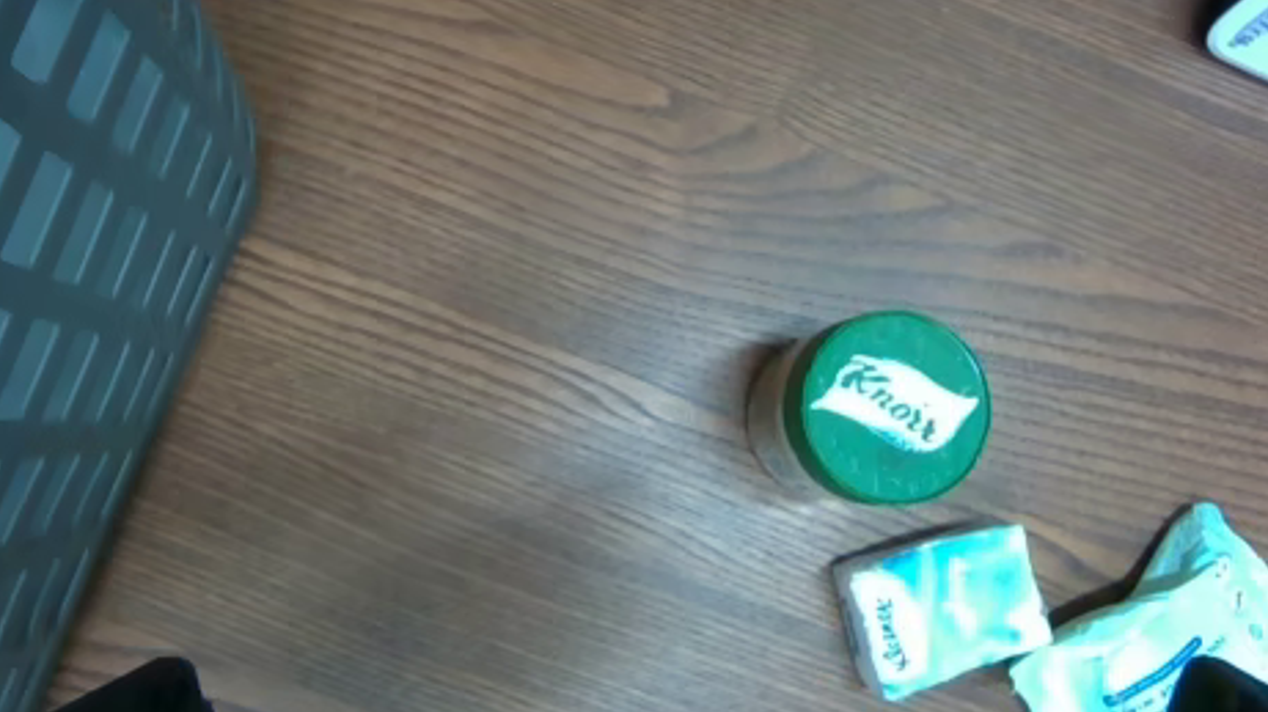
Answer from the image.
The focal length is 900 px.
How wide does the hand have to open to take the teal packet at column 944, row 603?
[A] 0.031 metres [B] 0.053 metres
B
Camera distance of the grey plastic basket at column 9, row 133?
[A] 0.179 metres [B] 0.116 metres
A
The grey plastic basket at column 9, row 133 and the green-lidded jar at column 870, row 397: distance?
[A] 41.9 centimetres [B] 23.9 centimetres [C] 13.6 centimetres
B
